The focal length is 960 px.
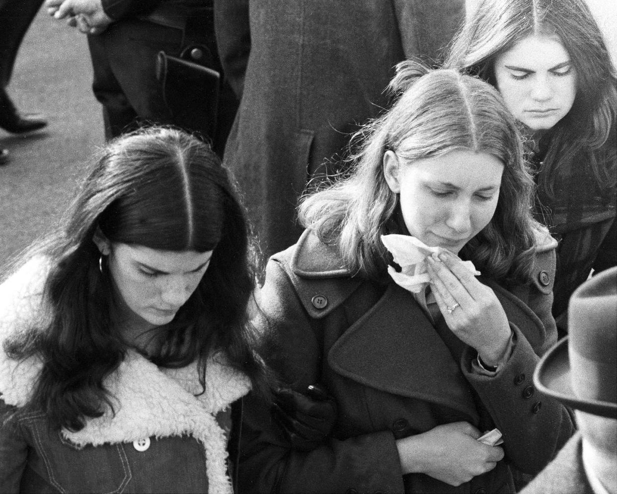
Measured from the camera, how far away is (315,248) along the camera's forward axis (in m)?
2.46

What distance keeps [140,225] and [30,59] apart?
6.75m

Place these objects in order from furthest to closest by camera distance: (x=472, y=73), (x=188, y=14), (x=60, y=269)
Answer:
(x=188, y=14)
(x=472, y=73)
(x=60, y=269)

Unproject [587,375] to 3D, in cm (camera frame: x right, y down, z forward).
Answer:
(43, 20, 146)

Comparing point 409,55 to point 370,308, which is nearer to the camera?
point 370,308

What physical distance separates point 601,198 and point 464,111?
2.67ft

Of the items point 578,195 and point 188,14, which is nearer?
point 578,195

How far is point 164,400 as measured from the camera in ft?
7.16

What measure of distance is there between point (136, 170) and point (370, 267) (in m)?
0.63

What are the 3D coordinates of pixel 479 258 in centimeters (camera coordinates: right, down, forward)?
(44, 3, 245)

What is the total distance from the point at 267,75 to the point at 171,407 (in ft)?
4.43

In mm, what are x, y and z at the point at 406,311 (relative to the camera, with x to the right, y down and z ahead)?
(248, 165, 2436)

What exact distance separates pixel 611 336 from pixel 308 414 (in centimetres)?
105

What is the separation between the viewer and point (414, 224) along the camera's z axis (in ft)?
7.57

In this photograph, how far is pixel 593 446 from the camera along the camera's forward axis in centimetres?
148

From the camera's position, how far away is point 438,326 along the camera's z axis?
248cm

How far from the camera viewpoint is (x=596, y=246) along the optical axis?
302cm

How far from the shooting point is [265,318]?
7.95 feet

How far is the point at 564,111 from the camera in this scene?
9.12 ft

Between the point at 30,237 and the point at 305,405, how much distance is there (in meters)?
3.31

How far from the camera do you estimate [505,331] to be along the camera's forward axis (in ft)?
7.54

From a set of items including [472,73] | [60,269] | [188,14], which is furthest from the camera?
[188,14]

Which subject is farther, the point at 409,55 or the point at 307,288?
the point at 409,55
